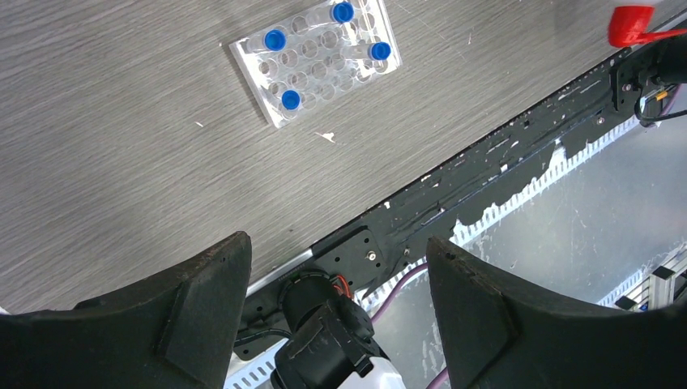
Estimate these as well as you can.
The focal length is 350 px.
The approach depth from the fingertips to the blue-capped vial seen at (322, 19) is about 240 mm.
Measured sideways from the fingers, the position of the blue-capped vial seen at (322, 19) is 16 mm to the left.
